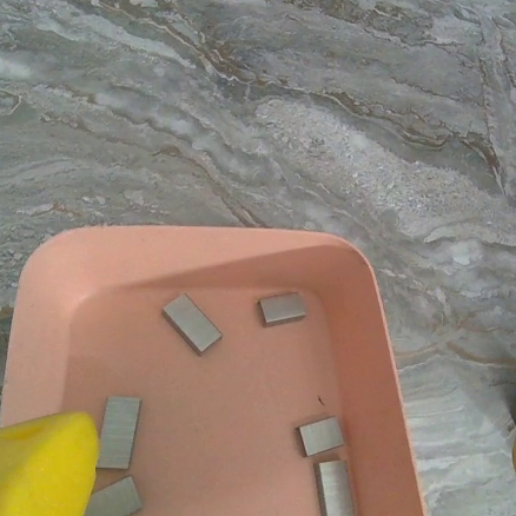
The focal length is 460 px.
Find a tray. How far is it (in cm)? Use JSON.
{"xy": [220, 470], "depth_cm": 18.4}
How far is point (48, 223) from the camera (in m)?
0.208
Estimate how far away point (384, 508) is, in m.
0.173
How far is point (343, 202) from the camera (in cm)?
26.1
